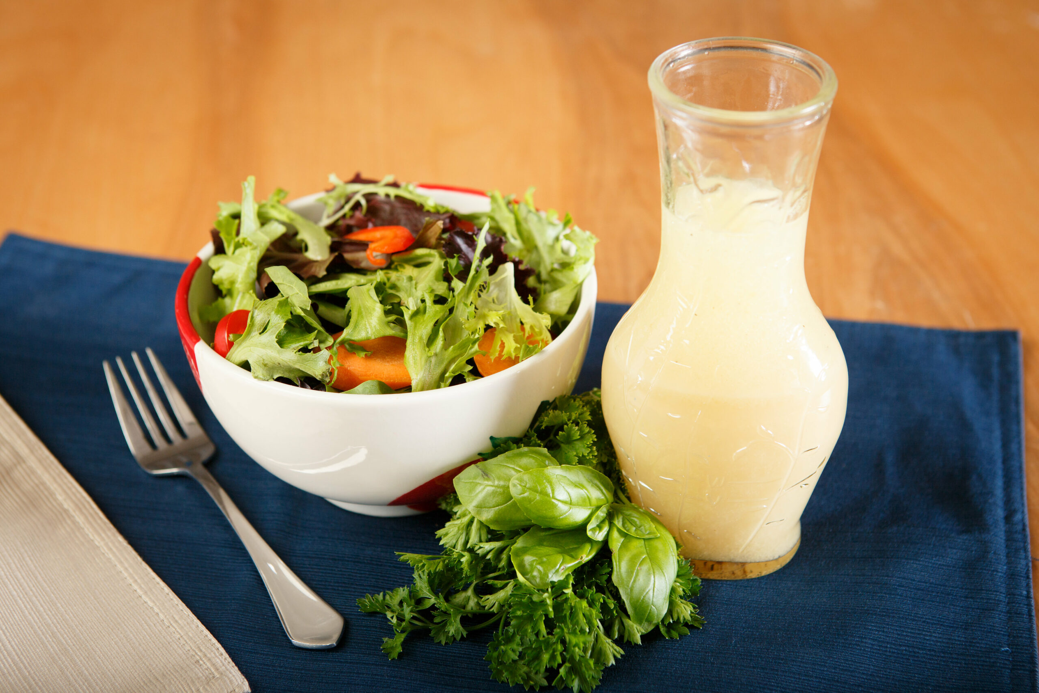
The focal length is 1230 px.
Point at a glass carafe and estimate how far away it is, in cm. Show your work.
Position in the image: (731, 313)
Endpoints: (719, 575), (740, 38)
Span in pixels = √((740 - 719)² + (575 - 38)²) = 537 px
True span ≈ 18.5 cm
Depth = focal length · true span / span in pixels = 1230 · 18.5 / 537 = 42.4 cm
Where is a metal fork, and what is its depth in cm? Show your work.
Position in the image: (190, 463)
Endpoints: (107, 363), (329, 645)
Span in pixels = √((329 - 107)² + (645 - 363)²) = 359 px
True span ≈ 14.3 cm
Depth = focal length · true span / span in pixels = 1230 · 14.3 / 359 = 49.0 cm
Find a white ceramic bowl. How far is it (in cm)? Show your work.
Position in the image: (375, 426)
Endpoints: (207, 401), (572, 389)
Span in pixels = √((572 - 207)² + (401 - 389)²) = 365 px
True span ≈ 13.5 cm
Depth = focal length · true span / span in pixels = 1230 · 13.5 / 365 = 45.5 cm
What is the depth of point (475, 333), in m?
0.457
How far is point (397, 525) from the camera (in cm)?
49.4
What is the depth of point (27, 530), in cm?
47.8
